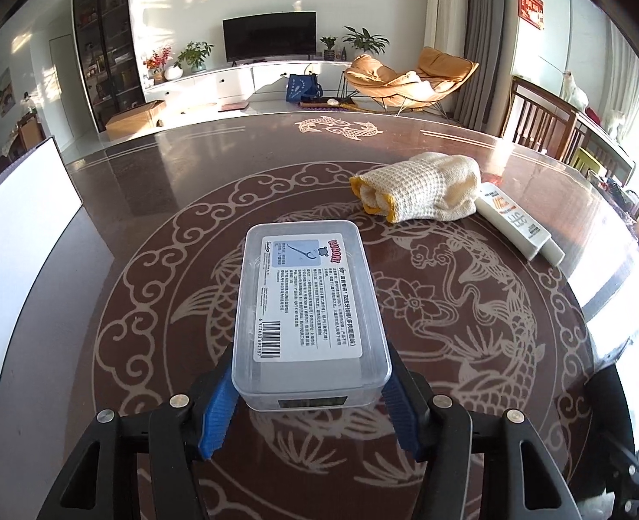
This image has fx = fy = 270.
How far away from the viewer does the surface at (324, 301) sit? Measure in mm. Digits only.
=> 106
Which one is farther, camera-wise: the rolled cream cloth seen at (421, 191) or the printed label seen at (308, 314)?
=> rolled cream cloth
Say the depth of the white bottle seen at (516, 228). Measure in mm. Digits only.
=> 173
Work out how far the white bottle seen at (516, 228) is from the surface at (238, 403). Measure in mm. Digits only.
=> 228
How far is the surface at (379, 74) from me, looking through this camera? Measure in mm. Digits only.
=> 1564
